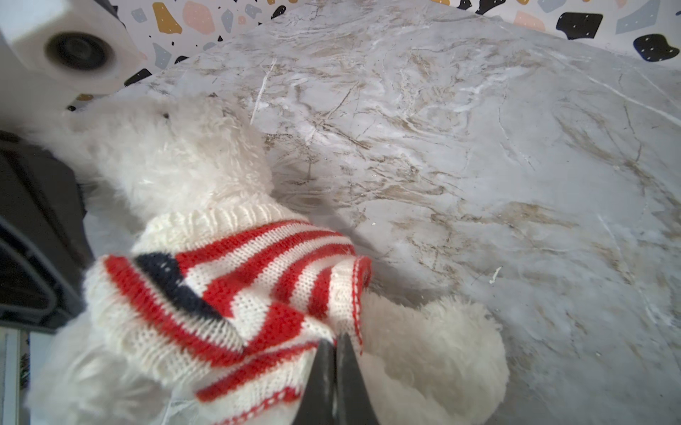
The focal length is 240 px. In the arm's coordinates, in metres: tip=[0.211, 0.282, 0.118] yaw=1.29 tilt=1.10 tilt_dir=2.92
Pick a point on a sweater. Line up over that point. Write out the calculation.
Sweater: pixel (227, 271)
Spot straight below the gripper: (348, 368)
Gap right in the image: about -0.041 m
Gap up in the image: about 0.024 m
Image right, in the arm's axes = (cos(yaw), sin(yaw)) = (cos(1.29), sin(1.29)) = (0.277, 0.961)
Image up, in the arm's axes = (-sin(yaw), cos(yaw)) = (-0.961, 0.277)
Move = gap right * image right + gap up * image up = -0.041 * (0.277, 0.961) + 0.024 * (-0.961, 0.277) = (-0.034, -0.033) m
Goal = tip + move = (0.211, 0.282) + (-0.034, -0.033) = (0.177, 0.249) m
Distance to move = sqrt((-0.034)^2 + (-0.033)^2) = 0.047 m
Already lined up (within 0.02 m)? 0.047 >= 0.02, so no
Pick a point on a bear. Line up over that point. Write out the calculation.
Bear: pixel (176, 162)
Spot straight below the gripper: (348, 368)
Gap right in the image: about -0.087 m
Gap up in the image: about 0.086 m
Image right, in the arm's axes = (cos(yaw), sin(yaw)) = (cos(1.29), sin(1.29)) = (0.277, 0.961)
Image up, in the arm's axes = (-sin(yaw), cos(yaw)) = (-0.961, 0.277)
Move = gap right * image right + gap up * image up = -0.087 * (0.277, 0.961) + 0.086 * (-0.961, 0.277) = (-0.107, -0.060) m
Goal = tip + move = (0.211, 0.282) + (-0.107, -0.060) = (0.104, 0.222) m
Distance to move = sqrt((-0.107)^2 + (-0.060)^2) = 0.123 m
Already lined up (within 0.02 m)? 0.123 >= 0.02, so no
